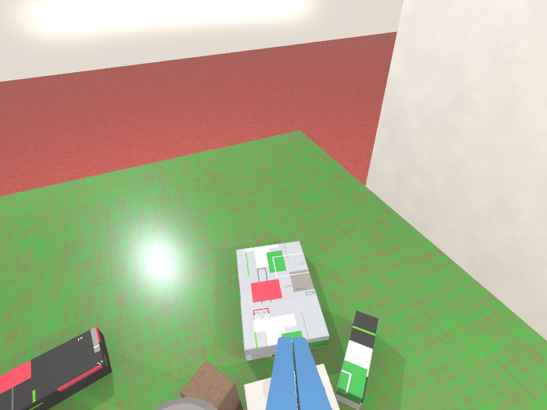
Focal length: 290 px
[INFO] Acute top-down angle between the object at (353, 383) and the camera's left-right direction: 66 degrees
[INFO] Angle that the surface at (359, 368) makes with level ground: 0 degrees
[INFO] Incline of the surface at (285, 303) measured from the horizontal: 0 degrees
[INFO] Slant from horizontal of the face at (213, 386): 0 degrees
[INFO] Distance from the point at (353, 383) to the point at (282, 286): 12 centimeters
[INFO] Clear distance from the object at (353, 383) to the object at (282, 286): 2 centimeters
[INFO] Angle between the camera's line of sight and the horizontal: 39 degrees
